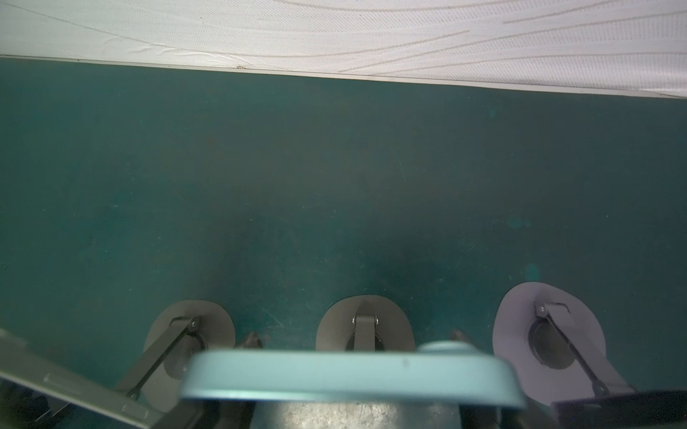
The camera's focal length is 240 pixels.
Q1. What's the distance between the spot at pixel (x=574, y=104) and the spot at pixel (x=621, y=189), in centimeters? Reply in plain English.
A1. The direct distance between the spot at pixel (x=574, y=104) and the spot at pixel (x=621, y=189) works out to 9.0 centimeters.

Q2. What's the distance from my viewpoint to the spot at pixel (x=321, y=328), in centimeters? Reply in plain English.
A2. The spot at pixel (x=321, y=328) sits 20.7 centimeters from the camera.

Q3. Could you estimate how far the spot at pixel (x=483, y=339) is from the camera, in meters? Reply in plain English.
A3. The distance between the lens and the spot at pixel (x=483, y=339) is 0.197 meters.

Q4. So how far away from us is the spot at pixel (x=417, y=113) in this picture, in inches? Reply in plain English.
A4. Looking through the camera, the spot at pixel (x=417, y=113) is about 10.1 inches away.

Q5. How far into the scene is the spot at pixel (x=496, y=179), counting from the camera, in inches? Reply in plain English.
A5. The depth of the spot at pixel (x=496, y=179) is 9.1 inches.

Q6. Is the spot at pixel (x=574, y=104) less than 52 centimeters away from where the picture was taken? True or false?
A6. true

